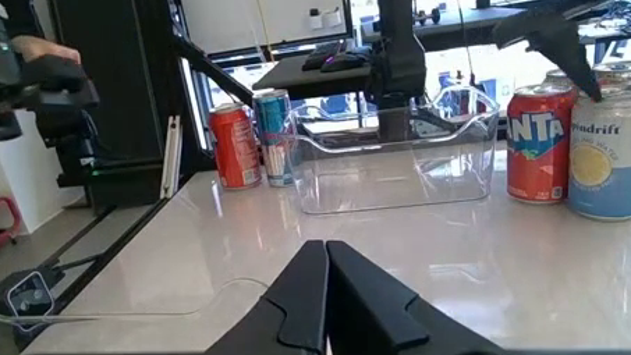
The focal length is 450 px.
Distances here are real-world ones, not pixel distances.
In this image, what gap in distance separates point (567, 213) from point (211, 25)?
4.440m

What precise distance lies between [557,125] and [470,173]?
0.379 feet

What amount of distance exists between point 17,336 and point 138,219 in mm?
274

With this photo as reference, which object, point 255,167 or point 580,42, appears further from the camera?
point 255,167

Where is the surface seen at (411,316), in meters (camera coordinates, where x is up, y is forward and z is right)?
(-0.021, 0.068, 0.014)

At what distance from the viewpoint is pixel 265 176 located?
73.4cm

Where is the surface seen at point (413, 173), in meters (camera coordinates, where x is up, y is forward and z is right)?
(0.005, 0.582, 0.122)

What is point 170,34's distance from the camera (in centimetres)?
75.4

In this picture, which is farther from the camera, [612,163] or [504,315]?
[612,163]

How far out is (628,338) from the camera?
0.317m

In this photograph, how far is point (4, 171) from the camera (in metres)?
2.610

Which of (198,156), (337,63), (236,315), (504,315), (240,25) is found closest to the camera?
(504,315)

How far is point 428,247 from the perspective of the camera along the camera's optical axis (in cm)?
46.0

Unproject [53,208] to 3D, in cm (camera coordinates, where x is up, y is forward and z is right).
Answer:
(-21.0, 295.7, -179.3)

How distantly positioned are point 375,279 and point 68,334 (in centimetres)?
42.1

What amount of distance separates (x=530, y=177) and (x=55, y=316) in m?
0.517

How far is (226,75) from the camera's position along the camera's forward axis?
74.7cm

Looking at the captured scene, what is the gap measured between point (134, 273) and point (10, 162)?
2.749 meters

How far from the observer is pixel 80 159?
0.876m

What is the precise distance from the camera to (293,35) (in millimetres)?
4316

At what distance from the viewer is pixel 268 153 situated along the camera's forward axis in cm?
67.3

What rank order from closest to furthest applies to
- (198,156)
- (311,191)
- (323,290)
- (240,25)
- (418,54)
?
(323,290) < (311,191) < (418,54) < (198,156) < (240,25)

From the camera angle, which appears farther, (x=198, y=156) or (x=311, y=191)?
(x=198, y=156)
